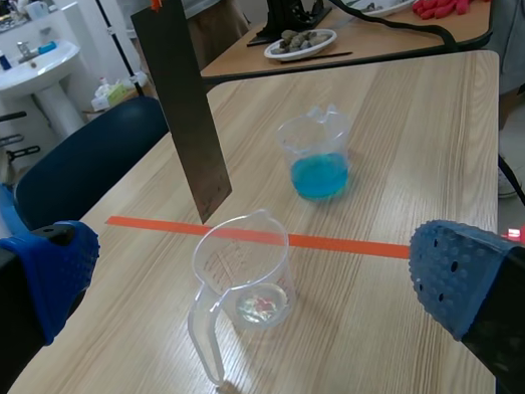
If the photo were rotated 90 degrees clockwise, which would be further right: the strip or the blue liquid? Answer: the blue liquid
With sorted(objs, key=lambda o: -o.x), would the strip appear before or after a detection at the image's centre column? Answer: before
